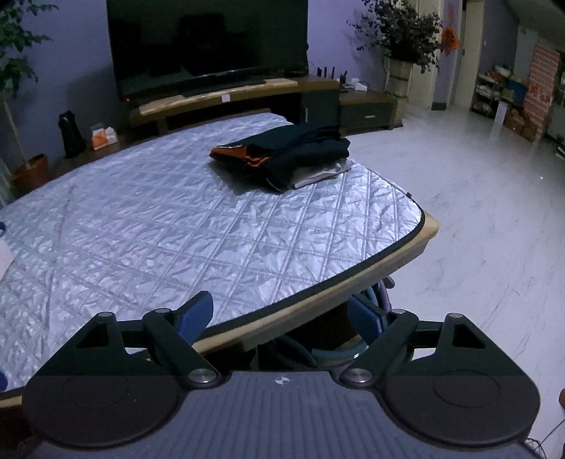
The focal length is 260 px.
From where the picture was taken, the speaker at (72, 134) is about 94.6 centimetres away.
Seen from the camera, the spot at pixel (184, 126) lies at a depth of 111.3 centimetres.
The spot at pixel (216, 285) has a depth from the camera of 32.6 centimetres.
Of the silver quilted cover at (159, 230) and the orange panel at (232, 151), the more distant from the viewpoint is the orange panel.
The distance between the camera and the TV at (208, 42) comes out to 100.2 centimetres.
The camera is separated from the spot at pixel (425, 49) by 130.0 centimetres.
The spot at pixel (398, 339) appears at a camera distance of 7.3 centimetres.
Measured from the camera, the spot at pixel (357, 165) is 55.9 centimetres away.
